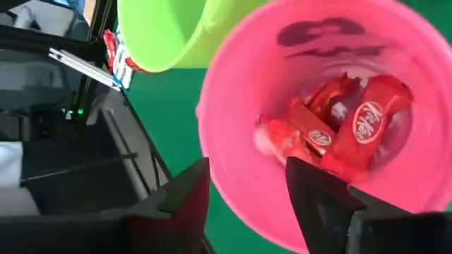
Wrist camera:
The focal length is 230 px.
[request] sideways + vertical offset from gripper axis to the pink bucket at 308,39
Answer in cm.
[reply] 4.6cm to the right and 5.7cm up
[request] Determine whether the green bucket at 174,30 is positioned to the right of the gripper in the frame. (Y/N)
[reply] N
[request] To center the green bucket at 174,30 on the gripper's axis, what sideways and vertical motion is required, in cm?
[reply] 8.2cm to the left and 6.9cm up
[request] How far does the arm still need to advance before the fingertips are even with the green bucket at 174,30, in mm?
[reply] about 218mm
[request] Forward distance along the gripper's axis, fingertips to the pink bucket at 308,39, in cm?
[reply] about 8.3cm
